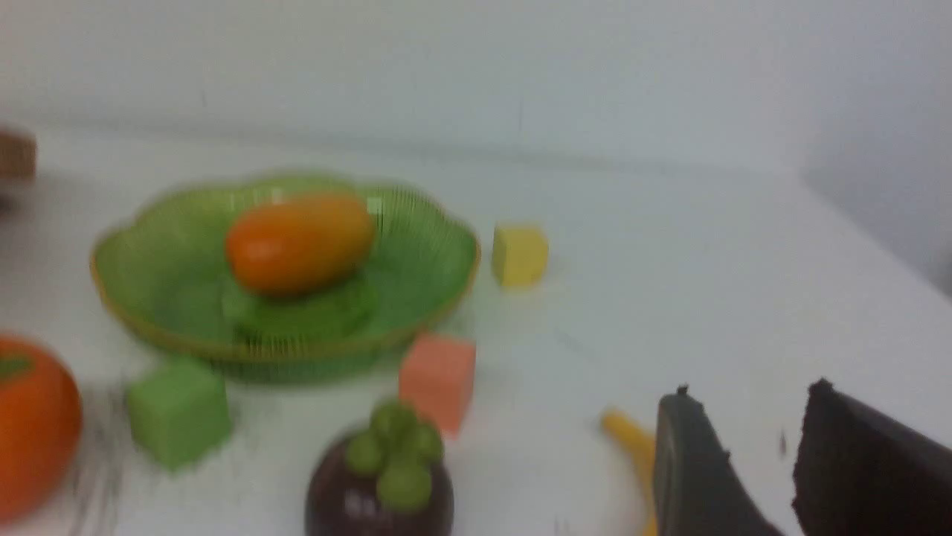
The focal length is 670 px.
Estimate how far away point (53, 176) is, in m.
0.63
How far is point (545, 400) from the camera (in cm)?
41.1
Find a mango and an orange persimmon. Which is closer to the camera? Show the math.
Mango: at (299, 243), depth ≈ 44.9 cm
Orange persimmon: at (41, 408), depth ≈ 29.6 cm
Comparison: 29.6 < 44.9
Closer to the camera: orange persimmon
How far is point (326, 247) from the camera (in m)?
0.46
